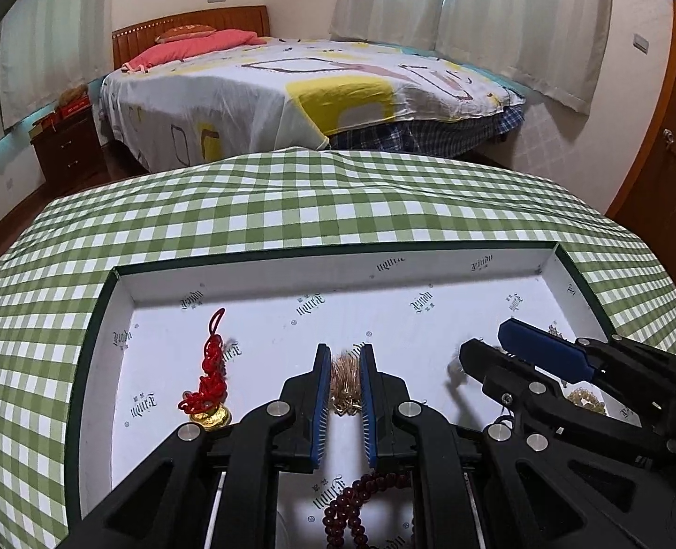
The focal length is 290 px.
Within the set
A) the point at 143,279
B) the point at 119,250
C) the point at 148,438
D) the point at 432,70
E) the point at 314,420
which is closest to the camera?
the point at 314,420

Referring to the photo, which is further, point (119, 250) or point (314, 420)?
point (119, 250)

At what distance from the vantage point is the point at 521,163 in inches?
51.39

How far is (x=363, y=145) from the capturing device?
0.455 meters

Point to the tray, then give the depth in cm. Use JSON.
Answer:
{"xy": [111, 336], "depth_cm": 13.0}

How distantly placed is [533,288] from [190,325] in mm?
253

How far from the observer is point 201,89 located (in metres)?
0.424

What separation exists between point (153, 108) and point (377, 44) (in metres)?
1.429

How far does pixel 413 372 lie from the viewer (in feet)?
0.490

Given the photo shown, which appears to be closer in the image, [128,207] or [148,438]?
[148,438]

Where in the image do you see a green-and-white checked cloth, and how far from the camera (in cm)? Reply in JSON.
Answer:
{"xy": [299, 199], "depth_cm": 23.4}

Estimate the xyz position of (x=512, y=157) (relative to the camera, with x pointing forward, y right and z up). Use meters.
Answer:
(1.323, 0.982, 0.673)

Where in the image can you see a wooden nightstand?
(64, 144)

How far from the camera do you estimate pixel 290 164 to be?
310 mm

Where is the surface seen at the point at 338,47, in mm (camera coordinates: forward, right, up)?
(1079, -7, 1100)

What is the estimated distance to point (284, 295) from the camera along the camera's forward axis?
0.582 feet

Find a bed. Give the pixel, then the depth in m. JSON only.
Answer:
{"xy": [299, 83], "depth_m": 0.341}

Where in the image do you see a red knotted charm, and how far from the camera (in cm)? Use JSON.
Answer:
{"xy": [209, 373], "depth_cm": 13.2}

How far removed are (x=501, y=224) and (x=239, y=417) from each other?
266 mm

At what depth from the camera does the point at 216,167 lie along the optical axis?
0.292 metres

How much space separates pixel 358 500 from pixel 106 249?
0.266m

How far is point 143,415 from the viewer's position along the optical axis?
0.117 metres
